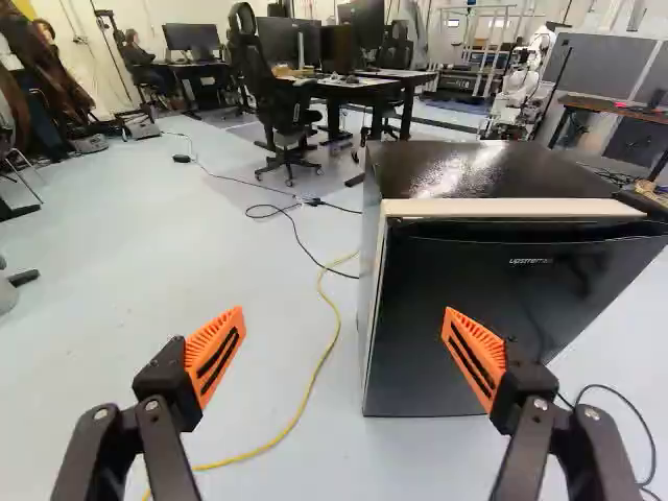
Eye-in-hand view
camera-to-point at <161, 288> distance	4.4 feet
distance from camera to the point at <153, 169>	8.7 feet
camera range to the point at <592, 327>	3.9 feet
closest to lens, the point at <129, 58> or the point at <356, 439>	the point at <356, 439>
the point at <161, 288> distance from the point at <129, 58>	17.4 feet
the point at <233, 449> distance from viewpoint	2.7 feet
depth to the point at <224, 88>	15.1 feet
